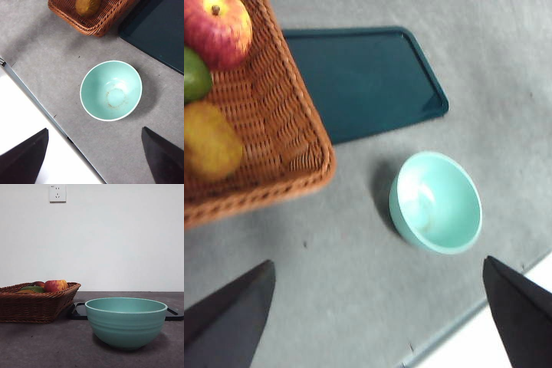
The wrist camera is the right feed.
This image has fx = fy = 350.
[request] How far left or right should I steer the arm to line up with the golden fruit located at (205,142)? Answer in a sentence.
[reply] Relative to the jaws, the side-to-side position of the golden fruit located at (205,142) is 14.9 centimetres left.
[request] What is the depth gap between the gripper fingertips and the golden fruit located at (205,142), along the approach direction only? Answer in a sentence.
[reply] Only counting the approach direction, the golden fruit located at (205,142) is forward of the fingertip plane by 18.5 centimetres.
